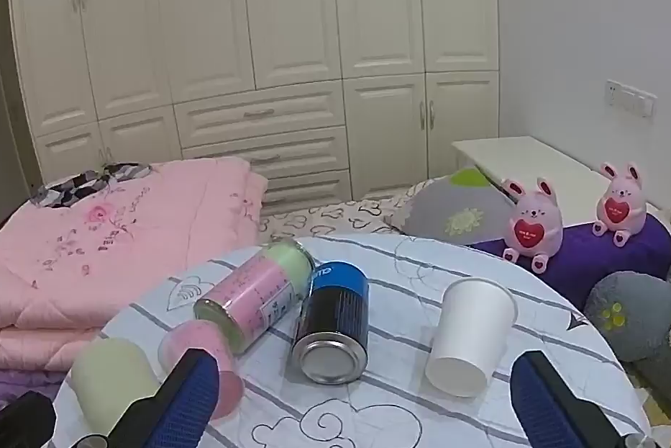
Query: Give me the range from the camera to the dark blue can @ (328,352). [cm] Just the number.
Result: 36.0
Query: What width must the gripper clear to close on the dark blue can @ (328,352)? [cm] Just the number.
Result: 6.0
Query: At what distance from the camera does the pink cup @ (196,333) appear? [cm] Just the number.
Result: 36.1
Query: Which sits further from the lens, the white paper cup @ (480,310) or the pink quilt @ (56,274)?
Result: pink quilt
